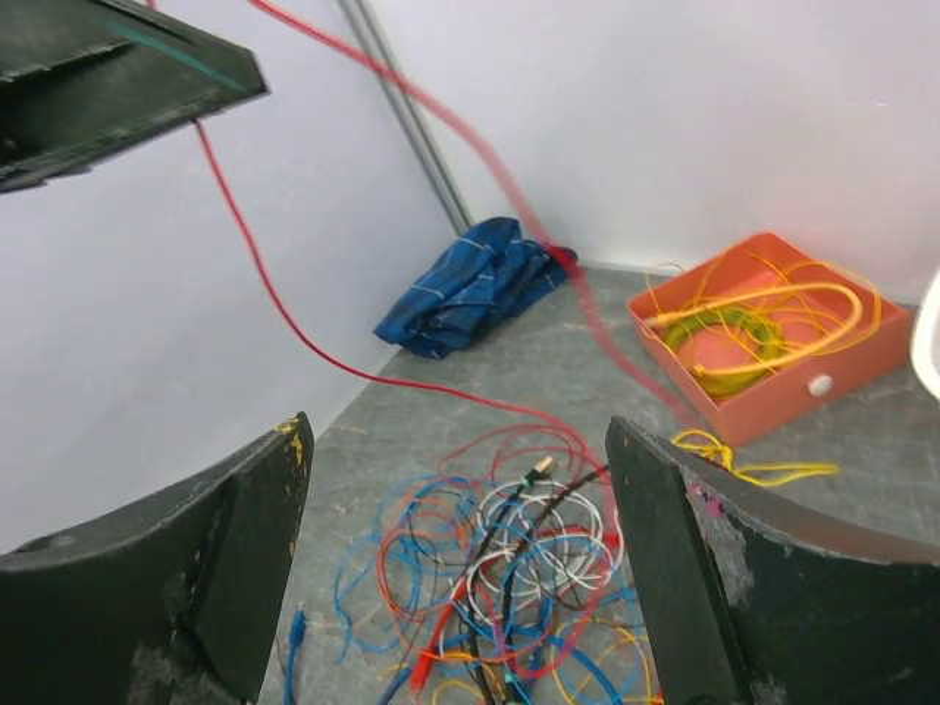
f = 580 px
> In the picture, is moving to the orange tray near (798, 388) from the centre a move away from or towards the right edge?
towards
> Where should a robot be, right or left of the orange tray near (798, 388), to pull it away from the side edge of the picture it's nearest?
left
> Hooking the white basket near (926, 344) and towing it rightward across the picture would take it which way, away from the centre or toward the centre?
away from the centre
